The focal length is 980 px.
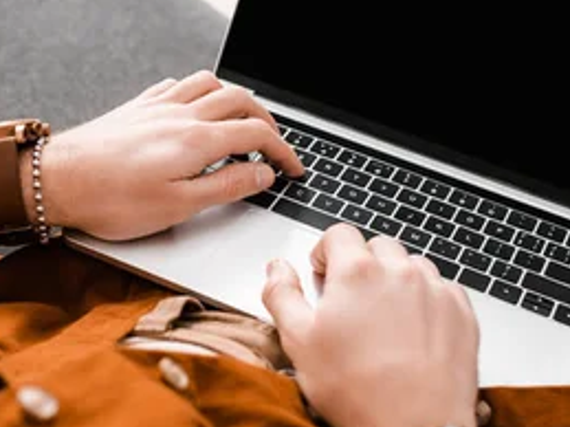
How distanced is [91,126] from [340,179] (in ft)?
0.71

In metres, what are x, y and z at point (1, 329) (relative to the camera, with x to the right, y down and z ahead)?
(-0.19, 0.08, 0.65)

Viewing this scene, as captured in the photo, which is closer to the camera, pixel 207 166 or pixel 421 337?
pixel 421 337

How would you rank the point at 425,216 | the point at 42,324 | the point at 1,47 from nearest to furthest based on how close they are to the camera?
the point at 42,324, the point at 425,216, the point at 1,47

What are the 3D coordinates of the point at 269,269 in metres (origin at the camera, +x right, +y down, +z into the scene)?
(-0.01, 0.04, 0.71)

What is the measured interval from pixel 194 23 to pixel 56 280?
43 cm

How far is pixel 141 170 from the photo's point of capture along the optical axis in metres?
0.70

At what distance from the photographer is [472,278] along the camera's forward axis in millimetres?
776

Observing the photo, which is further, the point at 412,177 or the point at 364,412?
the point at 412,177

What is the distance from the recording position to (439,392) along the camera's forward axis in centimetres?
58

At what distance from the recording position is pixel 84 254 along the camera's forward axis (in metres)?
0.76

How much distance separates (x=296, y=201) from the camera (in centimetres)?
81

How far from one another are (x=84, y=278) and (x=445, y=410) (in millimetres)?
311

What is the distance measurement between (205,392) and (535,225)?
36cm

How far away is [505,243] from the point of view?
81 cm

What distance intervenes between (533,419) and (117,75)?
0.58 metres

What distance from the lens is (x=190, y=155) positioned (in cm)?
71

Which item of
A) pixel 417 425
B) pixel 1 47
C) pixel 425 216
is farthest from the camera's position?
pixel 1 47

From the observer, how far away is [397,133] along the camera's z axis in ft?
2.85

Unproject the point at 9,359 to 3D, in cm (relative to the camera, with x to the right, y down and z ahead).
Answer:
(-17, 9, 59)

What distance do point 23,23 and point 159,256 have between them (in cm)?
43

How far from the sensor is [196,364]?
0.58 m

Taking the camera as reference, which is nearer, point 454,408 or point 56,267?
point 454,408
